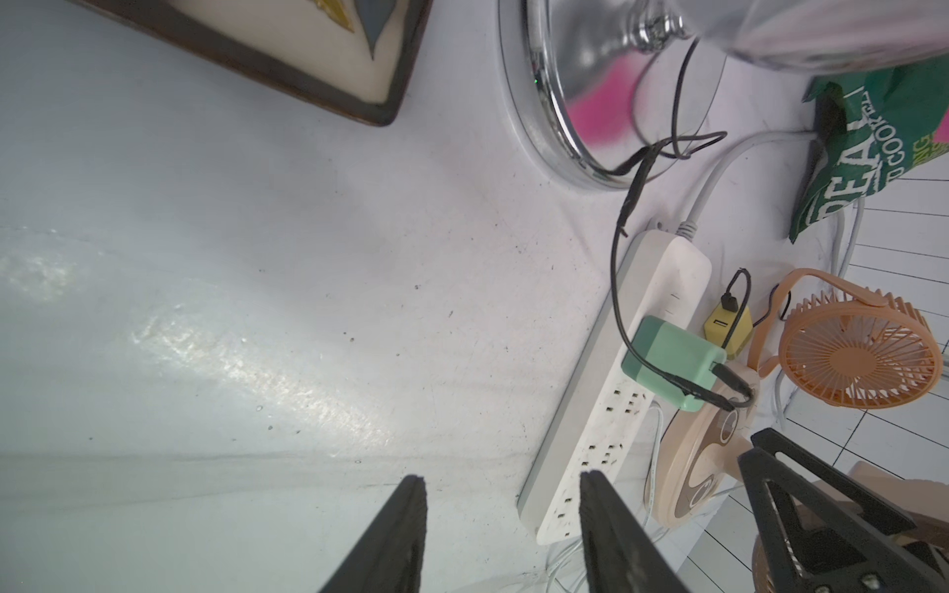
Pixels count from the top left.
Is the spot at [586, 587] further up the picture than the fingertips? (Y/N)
N.
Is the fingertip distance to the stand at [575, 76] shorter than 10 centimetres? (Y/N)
N.
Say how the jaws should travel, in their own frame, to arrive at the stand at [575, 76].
4.1 centimetres to the right, 10.3 centimetres up, 10.9 centimetres forward.
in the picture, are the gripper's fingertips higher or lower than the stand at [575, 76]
Lower.
